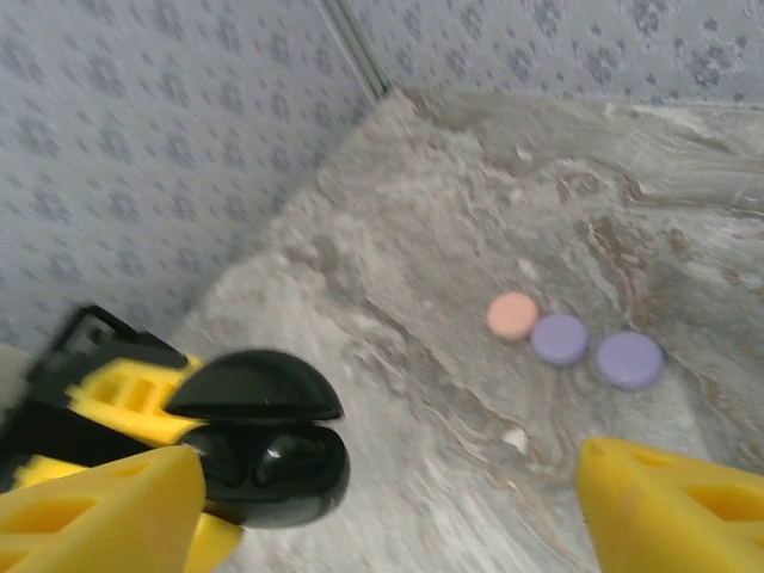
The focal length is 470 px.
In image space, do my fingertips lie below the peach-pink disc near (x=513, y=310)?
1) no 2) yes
2
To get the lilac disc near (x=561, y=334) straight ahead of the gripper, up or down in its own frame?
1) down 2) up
1
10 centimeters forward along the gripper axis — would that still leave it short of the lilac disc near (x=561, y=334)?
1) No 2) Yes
2
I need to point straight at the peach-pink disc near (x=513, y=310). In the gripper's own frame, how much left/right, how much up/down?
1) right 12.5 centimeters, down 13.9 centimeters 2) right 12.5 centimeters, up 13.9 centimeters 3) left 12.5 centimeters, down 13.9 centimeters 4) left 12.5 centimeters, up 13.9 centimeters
1
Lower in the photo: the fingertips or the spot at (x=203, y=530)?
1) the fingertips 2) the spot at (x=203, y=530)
2
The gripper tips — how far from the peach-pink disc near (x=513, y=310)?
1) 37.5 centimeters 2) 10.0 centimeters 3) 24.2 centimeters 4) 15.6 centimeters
1
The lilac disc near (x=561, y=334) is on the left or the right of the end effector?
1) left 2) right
2
